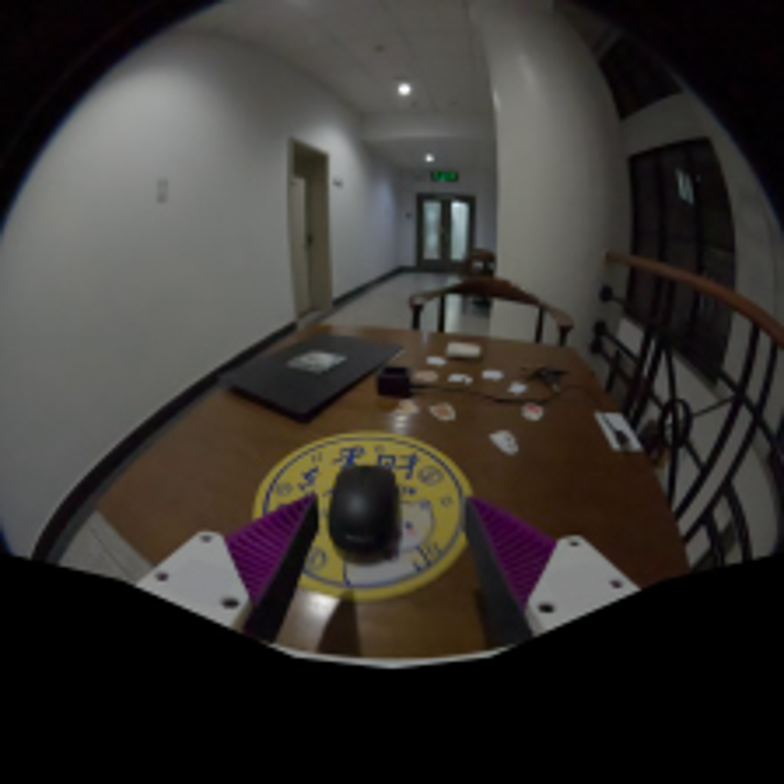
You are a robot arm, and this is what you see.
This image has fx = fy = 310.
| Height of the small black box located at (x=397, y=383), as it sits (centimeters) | 3 |
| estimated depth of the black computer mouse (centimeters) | 23 |
